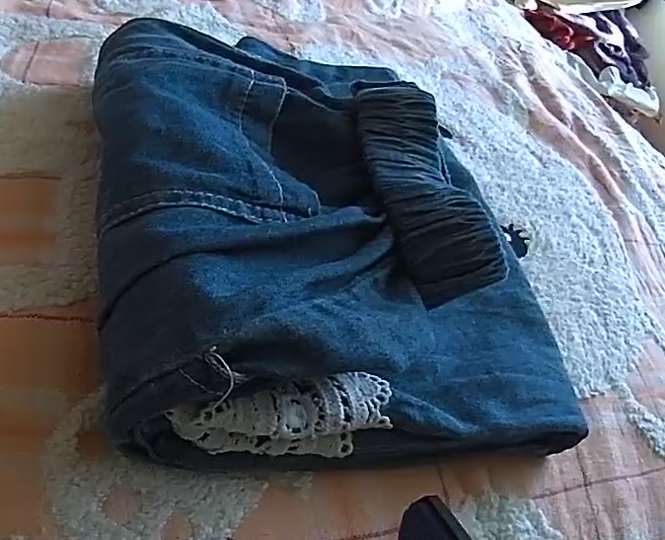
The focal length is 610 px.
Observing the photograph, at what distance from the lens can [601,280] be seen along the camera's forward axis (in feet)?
1.12

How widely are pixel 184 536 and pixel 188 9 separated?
0.34 metres

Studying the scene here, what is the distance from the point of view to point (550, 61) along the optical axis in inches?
26.97

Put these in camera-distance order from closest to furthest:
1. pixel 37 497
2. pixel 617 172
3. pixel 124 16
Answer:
pixel 37 497, pixel 124 16, pixel 617 172

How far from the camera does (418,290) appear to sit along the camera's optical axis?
0.19 meters

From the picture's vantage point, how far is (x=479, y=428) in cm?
19.9

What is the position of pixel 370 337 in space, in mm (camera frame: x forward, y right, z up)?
(153, 10, -16)

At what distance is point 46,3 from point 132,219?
24.9 cm

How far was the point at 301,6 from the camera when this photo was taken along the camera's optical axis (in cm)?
45.8

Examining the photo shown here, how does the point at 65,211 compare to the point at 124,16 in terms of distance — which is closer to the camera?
the point at 65,211

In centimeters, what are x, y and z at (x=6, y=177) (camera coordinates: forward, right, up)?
(21.3, -12.5, 4.0)

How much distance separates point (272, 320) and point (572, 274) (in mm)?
242

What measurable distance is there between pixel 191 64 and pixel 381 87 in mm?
76

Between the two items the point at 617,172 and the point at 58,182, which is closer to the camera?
the point at 58,182

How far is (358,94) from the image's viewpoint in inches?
9.62

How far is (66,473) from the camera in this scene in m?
0.15

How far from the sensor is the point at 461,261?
0.19m

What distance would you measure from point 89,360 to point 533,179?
318mm

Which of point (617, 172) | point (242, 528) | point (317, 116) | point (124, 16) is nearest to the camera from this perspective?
point (242, 528)

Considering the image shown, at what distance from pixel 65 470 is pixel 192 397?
4.9cm

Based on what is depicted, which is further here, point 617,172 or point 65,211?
point 617,172

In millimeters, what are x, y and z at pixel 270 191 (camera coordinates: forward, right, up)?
(184, -18, 24)

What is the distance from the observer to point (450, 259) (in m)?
0.19
